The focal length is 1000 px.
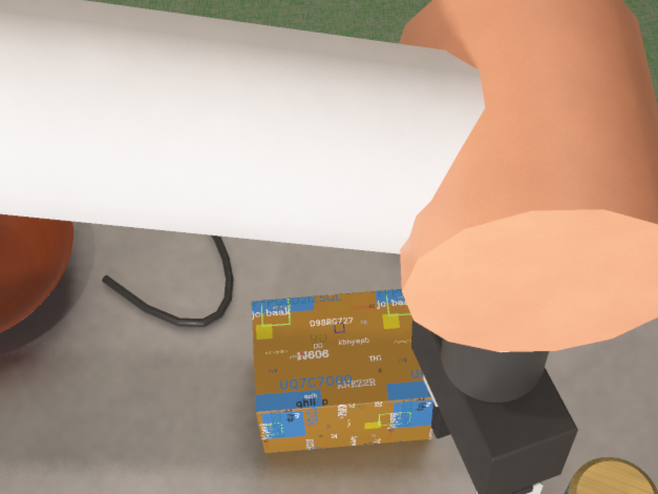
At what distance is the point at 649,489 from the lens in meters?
0.58

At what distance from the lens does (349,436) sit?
72.2 centimetres

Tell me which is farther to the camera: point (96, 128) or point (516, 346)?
point (516, 346)

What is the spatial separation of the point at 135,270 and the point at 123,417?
130 mm

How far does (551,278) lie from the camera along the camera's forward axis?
306 millimetres

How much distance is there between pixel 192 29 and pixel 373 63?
2.15 inches

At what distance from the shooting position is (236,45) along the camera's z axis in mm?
294

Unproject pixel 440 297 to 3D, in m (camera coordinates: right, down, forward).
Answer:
(0.035, 0.016, 0.316)

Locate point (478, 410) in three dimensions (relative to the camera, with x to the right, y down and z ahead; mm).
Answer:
(66, 72, 440)

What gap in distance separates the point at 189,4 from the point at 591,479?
155.8 centimetres

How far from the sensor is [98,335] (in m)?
0.79

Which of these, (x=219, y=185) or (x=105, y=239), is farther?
(x=105, y=239)

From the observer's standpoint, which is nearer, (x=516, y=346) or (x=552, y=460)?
(x=516, y=346)

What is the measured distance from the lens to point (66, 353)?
786 mm

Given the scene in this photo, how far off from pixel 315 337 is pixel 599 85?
426 mm

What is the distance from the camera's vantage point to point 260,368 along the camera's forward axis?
691 millimetres

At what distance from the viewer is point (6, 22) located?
0.28 meters
